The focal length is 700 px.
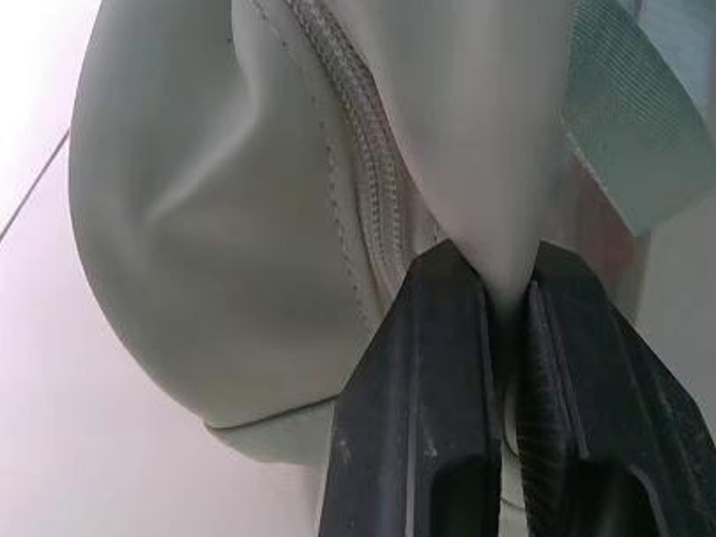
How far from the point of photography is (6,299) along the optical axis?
27.1cm

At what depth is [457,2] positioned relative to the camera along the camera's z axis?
7.6 cm

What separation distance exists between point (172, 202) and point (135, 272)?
14 mm

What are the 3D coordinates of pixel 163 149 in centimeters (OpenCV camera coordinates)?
(-3.0, -1.8, 10.9)

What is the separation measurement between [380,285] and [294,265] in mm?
14

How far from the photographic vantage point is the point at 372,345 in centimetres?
7.1

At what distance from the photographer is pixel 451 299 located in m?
0.073

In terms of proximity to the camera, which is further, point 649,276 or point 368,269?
point 649,276

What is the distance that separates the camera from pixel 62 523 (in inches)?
9.05

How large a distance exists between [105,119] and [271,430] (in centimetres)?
6.6

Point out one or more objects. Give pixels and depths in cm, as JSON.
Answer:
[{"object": "zipper", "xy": [322, 50], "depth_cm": 9.0}]

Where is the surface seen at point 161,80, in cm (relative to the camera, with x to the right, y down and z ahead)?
(-3.0, -2.9, 10.9)

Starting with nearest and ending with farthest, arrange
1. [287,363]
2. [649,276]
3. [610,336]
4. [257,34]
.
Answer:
1. [610,336]
2. [257,34]
3. [287,363]
4. [649,276]

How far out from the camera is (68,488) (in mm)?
235

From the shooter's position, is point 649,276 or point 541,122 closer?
point 541,122

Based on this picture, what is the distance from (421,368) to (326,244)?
44 millimetres

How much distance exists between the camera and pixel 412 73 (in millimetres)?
80

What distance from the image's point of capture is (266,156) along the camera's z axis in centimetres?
10.0
